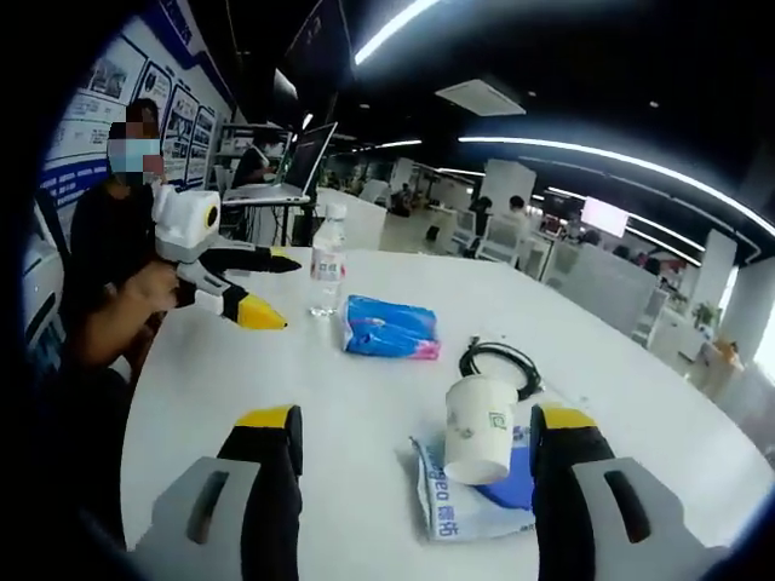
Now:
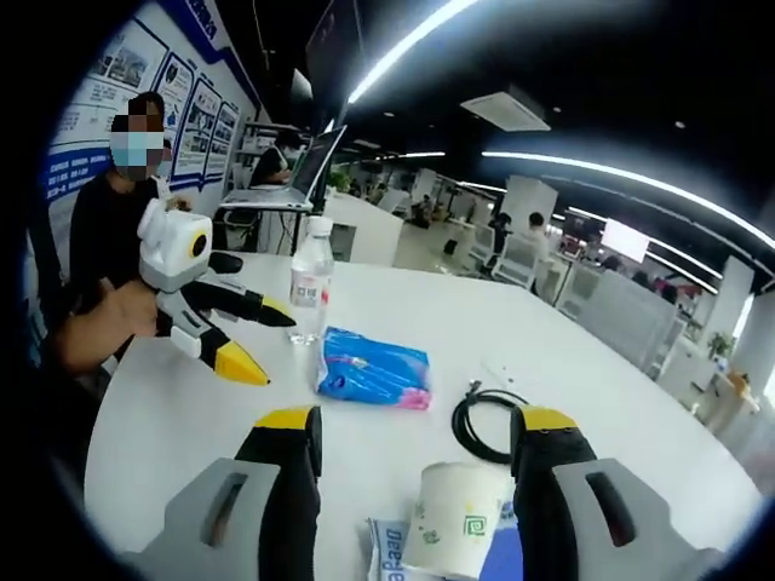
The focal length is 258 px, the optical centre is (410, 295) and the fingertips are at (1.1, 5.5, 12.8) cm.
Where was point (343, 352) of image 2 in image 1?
[363, 315]
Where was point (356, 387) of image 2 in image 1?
[378, 343]
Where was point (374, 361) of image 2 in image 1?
[391, 320]
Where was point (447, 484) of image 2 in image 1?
[472, 391]
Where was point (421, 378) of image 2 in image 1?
[432, 331]
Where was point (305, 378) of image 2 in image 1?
[332, 341]
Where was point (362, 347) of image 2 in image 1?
[379, 309]
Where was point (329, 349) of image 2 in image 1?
[352, 313]
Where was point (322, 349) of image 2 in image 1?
[346, 313]
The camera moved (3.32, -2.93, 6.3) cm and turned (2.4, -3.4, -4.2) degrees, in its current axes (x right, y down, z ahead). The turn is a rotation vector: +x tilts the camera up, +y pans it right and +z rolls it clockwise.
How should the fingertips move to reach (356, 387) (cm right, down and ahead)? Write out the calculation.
In image 1: (378, 343)
Lens distortion: too large to triangulate
Estimated depth ≈ 26.9 cm
Right of the camera ≈ -6.0 cm
Down from the camera ≈ 10.3 cm
From the fingertips = (right, down, depth) - fingertips = (-6.0, 10.3, 26.9) - (1.1, 5.5, 12.8) = (-7.1, 4.8, 14.1) cm
Between the fingers? no
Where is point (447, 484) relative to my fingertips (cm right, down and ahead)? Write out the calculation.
In image 1: (472, 391)
Lens distortion: too large to triangulate
Estimated depth ≈ 13.6 cm
Right of the camera ≈ 2.4 cm
Down from the camera ≈ 12.7 cm
From the fingertips = (right, down, depth) - fingertips = (2.4, 12.7, 13.6) - (1.1, 5.5, 12.8) = (1.3, 7.2, 0.8) cm
Between the fingers? no
